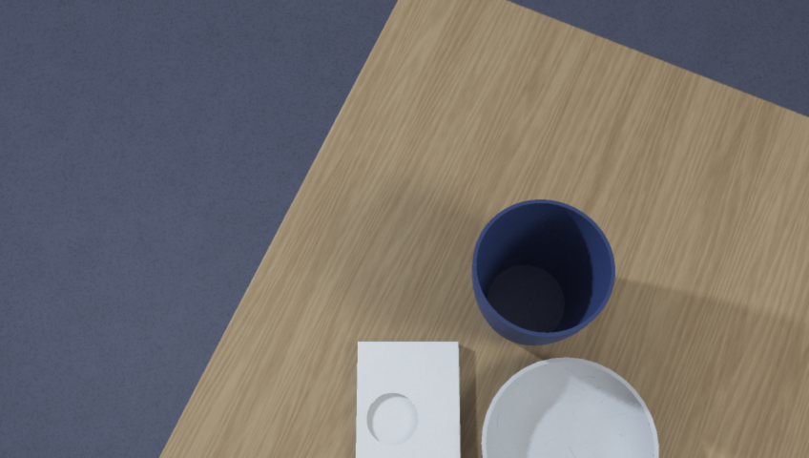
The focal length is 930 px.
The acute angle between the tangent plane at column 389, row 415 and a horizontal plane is 0°.
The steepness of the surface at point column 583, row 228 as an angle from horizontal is 87°.
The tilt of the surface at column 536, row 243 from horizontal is 79°.
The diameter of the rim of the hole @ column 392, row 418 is 0.037 m.
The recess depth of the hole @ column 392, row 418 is 0.004 m.
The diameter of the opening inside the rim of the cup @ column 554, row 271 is 0.088 m.
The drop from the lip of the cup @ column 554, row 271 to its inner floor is 0.098 m.
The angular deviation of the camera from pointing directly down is 18°.
